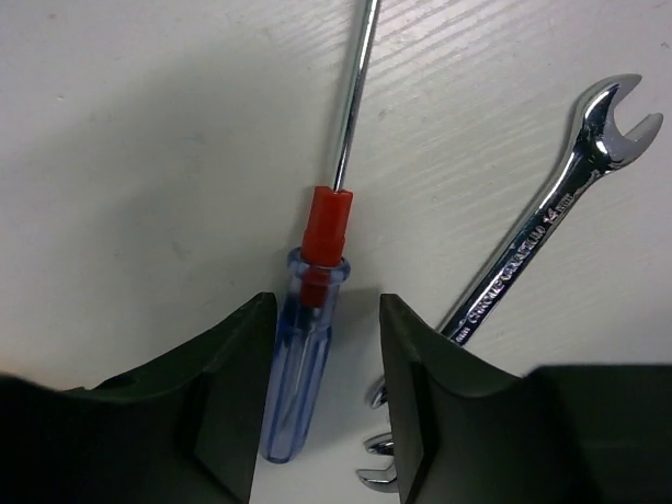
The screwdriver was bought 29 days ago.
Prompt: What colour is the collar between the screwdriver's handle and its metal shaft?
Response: Red

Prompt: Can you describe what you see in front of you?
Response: Several hand tools are lying on a pale surface, seen from above. A tool with a translucent handle and a long metal shaft lies between my two dark gripper fingers, and a shiny wrench is off to the right. Parts of other shiny metal tools peek out beside the right finger.

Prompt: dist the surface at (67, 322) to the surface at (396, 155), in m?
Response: 0.126 m

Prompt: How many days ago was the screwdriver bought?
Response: 29 days ago

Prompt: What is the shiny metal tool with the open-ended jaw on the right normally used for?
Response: Turning nuts and bolts

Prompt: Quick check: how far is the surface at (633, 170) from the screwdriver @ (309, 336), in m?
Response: 0.128 m

